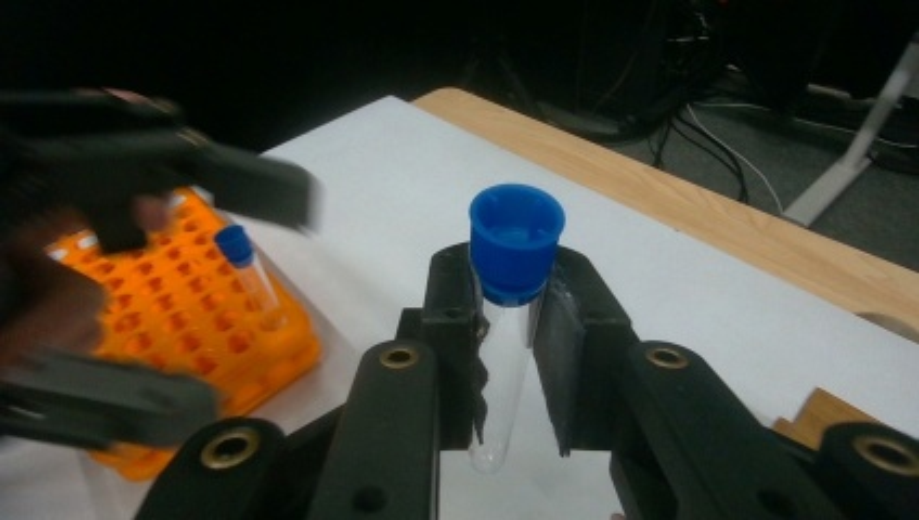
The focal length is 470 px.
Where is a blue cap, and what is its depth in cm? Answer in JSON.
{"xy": [514, 211], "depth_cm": 7.3}
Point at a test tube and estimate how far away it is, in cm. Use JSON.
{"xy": [230, 239], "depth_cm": 24.0}
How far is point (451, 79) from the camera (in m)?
1.588
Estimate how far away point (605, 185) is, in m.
0.474
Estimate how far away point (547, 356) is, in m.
0.089
